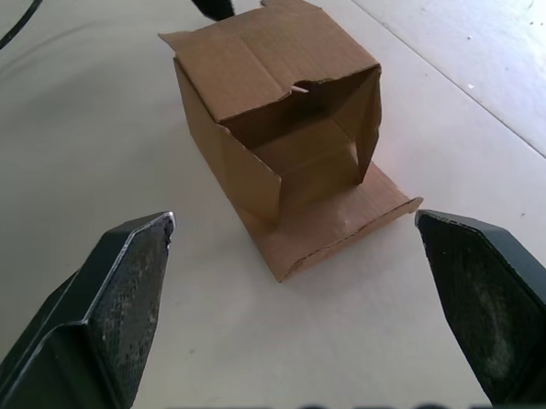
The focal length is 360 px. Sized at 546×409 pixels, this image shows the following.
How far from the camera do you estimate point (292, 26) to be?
22.2cm

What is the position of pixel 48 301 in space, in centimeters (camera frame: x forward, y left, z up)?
(6.4, 4.1, -1.8)

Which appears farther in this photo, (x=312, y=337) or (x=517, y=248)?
(x=312, y=337)

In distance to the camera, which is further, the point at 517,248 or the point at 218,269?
the point at 218,269

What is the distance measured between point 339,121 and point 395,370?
0.161 metres

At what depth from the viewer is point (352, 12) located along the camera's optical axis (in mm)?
338

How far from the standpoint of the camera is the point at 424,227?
0.326ft

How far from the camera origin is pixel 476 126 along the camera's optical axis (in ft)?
0.808

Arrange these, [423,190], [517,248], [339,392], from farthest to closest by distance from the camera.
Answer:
[423,190] → [339,392] → [517,248]

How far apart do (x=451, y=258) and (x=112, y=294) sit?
74mm

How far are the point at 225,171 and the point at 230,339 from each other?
91mm

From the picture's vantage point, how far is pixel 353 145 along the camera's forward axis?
0.245 metres

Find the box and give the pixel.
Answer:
[281, 124]

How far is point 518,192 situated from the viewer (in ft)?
0.705

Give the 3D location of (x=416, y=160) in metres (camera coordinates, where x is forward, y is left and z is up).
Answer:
(0.233, -0.094, 0.029)

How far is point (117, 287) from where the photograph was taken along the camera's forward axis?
6.6 cm

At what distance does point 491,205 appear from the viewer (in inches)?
8.29

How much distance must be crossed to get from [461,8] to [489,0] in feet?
0.104
